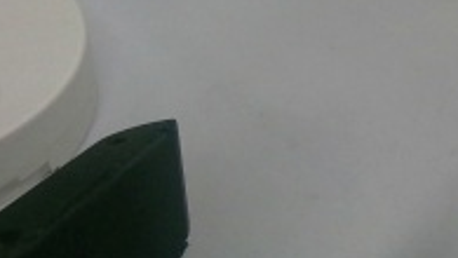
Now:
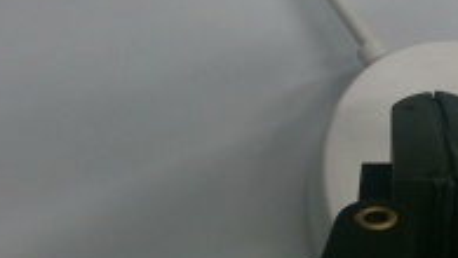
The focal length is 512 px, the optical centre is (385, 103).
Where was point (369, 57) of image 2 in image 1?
out of view
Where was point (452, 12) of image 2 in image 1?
out of view
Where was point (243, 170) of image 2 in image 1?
out of view
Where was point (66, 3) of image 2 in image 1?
out of view
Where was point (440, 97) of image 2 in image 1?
out of view
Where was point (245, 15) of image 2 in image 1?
out of view
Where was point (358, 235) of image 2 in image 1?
on the gripper
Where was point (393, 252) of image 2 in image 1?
on the gripper
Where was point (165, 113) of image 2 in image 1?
out of view
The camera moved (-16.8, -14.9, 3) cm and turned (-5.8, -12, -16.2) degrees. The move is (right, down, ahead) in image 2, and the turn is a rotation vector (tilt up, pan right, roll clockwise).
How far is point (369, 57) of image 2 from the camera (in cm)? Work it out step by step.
In image 1: out of view, so can't triangulate
Estimated depth ≈ 17.8 cm
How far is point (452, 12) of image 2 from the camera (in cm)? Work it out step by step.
In image 1: out of view, so can't triangulate
Estimated depth ≈ 22.1 cm
